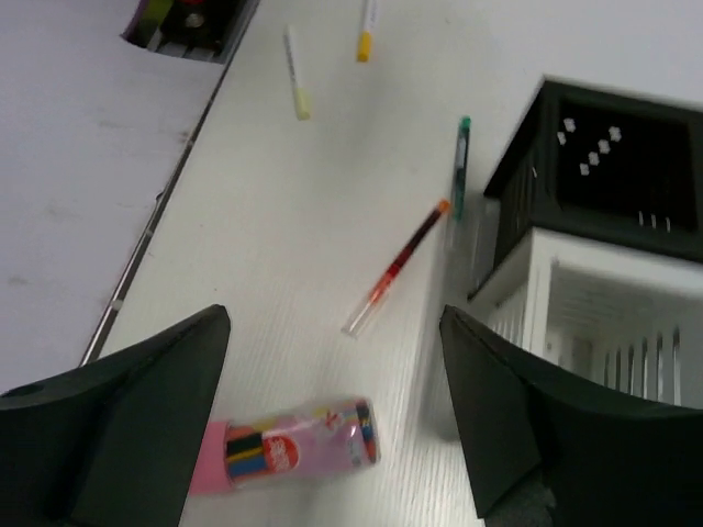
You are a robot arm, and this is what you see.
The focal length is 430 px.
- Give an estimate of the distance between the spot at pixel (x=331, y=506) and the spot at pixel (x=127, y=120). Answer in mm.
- approx. 378 mm
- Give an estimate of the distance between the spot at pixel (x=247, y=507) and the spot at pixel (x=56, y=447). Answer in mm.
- approx. 259 mm
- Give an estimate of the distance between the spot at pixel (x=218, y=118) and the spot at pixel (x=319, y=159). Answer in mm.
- approx. 109 mm
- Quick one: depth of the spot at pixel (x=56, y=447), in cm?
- approx. 6.3 cm
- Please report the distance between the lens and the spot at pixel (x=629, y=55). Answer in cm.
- approx. 44.9 cm
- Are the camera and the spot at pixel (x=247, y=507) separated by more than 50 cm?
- no
